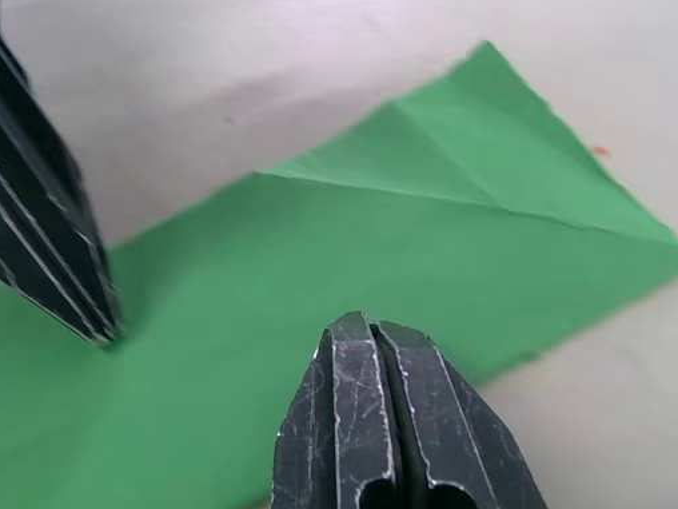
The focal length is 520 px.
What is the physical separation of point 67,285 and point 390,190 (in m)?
0.076

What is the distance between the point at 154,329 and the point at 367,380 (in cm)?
6.4

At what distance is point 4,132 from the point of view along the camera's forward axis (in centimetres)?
10.6

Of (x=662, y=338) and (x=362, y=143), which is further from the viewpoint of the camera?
(x=362, y=143)

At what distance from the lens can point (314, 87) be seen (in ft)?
0.534

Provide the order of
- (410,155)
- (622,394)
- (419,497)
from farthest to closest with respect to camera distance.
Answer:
(410,155) > (622,394) > (419,497)

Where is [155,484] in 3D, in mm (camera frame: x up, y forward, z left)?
(-45, 99, 36)

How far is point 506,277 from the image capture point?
11.3 cm

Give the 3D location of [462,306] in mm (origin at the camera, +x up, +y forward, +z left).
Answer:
(-11, 109, -26)

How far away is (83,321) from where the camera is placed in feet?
0.351

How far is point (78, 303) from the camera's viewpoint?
10.6 centimetres

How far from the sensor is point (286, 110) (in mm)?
157

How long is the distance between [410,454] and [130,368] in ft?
0.239

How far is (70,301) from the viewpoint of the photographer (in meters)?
0.106

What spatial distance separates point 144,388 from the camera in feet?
0.356

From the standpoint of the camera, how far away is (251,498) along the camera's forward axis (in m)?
0.092

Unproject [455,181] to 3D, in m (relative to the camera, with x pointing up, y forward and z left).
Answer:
(0.018, 0.131, -0.029)

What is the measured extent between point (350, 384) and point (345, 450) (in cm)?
1.1

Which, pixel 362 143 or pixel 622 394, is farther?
pixel 362 143

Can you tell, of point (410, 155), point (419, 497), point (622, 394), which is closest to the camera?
point (419, 497)

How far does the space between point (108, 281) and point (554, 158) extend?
0.112 meters

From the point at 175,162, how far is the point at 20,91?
0.043 m
